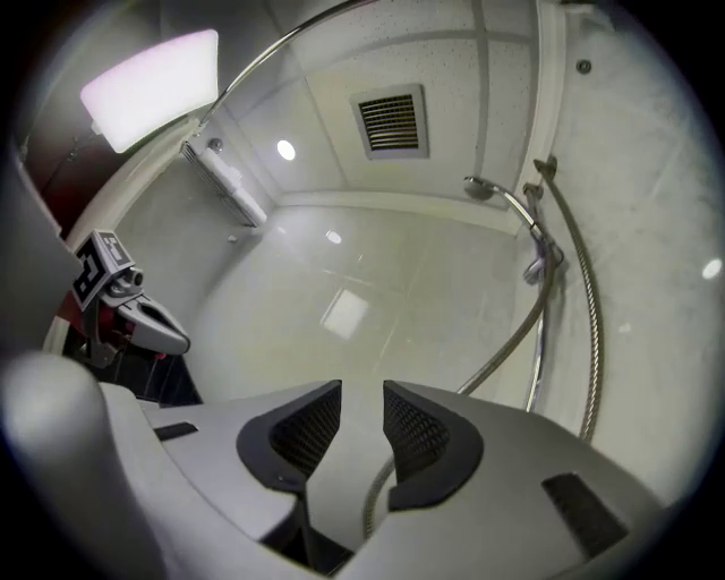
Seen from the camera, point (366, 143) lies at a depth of 553 mm.
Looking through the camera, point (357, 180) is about 748 mm away.
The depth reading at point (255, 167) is 847 mm.
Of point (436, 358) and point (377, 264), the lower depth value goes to point (436, 358).
